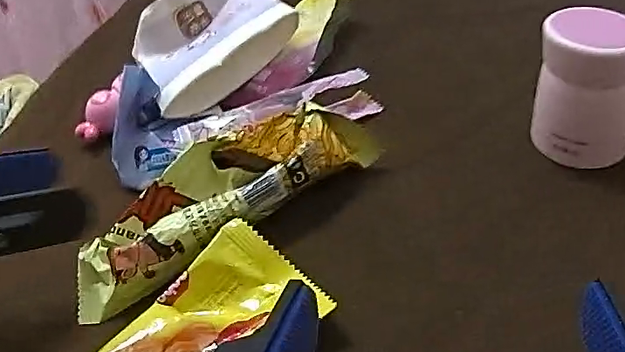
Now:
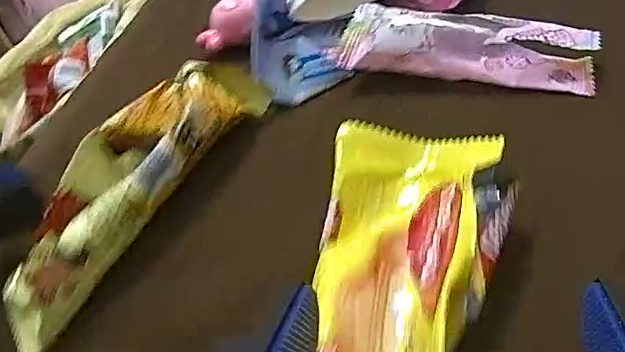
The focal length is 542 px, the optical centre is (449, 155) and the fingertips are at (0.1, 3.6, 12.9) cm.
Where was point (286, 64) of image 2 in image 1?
[137, 154]
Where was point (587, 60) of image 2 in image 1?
[368, 128]
